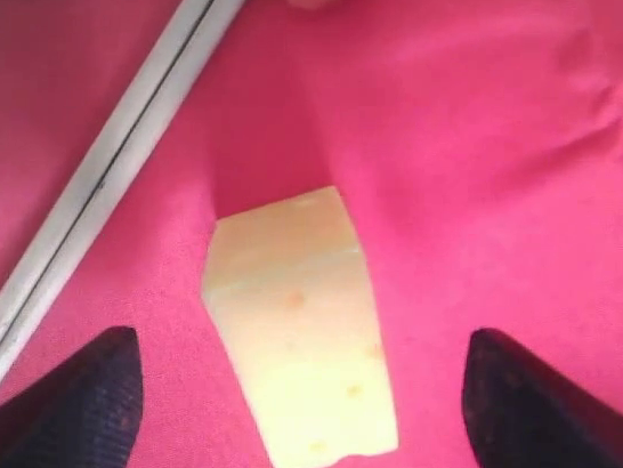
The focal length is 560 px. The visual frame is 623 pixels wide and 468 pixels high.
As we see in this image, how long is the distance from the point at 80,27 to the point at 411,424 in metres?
0.138

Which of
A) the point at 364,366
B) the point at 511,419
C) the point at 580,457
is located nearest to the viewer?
the point at 580,457

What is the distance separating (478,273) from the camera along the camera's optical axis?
0.493 feet

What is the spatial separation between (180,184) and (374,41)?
2.57 inches

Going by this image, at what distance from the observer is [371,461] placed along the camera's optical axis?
14.9 centimetres

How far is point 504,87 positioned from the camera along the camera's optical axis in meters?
0.151

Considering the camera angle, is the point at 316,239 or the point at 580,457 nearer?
the point at 580,457

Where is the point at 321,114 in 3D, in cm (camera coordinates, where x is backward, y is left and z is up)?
(-15.1, -0.3, 3.2)

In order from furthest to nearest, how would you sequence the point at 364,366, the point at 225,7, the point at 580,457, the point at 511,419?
the point at 225,7 > the point at 364,366 > the point at 511,419 > the point at 580,457

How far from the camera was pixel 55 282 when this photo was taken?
14.7 cm

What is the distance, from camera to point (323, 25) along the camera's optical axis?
0.152 m

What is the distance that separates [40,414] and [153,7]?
0.370ft

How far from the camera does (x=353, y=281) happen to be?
0.110 m

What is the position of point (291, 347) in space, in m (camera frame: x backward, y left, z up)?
(-0.116, 0.004, -0.023)

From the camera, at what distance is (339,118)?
15.1 cm

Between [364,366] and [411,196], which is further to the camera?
[411,196]

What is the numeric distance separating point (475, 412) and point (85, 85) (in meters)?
0.126

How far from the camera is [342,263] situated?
107 millimetres

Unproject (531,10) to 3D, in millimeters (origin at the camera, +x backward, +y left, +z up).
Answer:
(-151, -59, 60)

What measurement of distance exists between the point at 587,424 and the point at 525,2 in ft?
0.375

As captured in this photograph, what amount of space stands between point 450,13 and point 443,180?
46mm

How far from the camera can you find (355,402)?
12.9 centimetres
